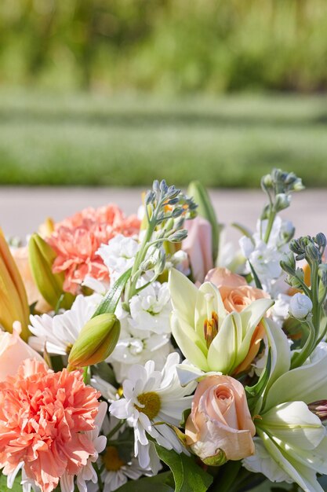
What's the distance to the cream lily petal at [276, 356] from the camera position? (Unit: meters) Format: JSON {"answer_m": 0.726}
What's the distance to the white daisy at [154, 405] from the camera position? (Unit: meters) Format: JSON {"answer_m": 0.738}
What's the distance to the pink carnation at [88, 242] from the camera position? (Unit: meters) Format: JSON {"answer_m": 0.832}
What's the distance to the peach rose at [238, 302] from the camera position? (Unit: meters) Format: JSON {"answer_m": 0.770}
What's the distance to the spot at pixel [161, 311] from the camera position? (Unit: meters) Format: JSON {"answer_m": 0.764}
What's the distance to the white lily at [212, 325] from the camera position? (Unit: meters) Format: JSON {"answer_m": 0.743}
